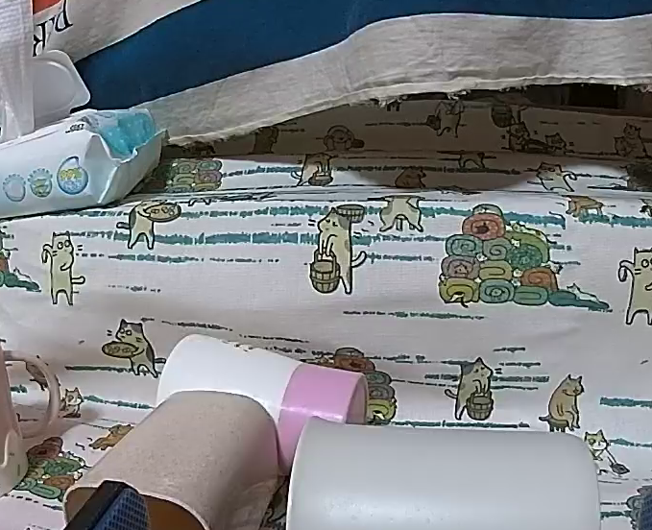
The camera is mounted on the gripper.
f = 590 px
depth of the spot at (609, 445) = 36.0cm
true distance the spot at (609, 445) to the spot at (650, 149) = 27.6cm
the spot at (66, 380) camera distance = 41.7cm
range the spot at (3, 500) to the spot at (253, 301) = 20.6cm
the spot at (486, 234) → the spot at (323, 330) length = 11.9cm
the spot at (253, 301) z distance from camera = 37.5cm
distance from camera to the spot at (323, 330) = 37.3cm
